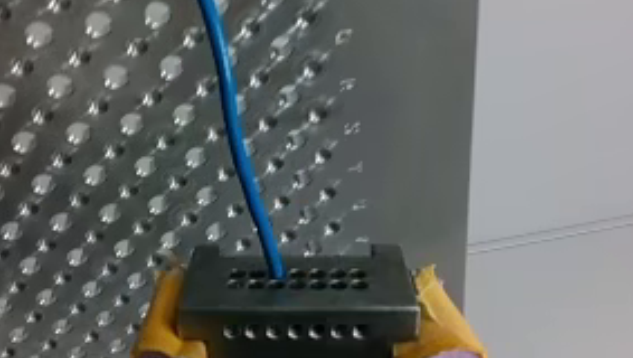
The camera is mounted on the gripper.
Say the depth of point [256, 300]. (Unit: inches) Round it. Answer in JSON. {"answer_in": 5}
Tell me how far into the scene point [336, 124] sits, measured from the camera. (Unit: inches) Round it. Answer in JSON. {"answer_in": 10}
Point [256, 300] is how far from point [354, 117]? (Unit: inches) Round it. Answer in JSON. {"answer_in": 6}
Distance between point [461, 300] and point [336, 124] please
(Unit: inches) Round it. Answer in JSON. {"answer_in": 5}
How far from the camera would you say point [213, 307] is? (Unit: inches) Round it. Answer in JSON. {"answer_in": 5}
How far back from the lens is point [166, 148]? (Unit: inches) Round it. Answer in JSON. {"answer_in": 10}
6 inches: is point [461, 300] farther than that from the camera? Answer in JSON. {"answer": true}
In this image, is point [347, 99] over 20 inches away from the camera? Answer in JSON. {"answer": false}
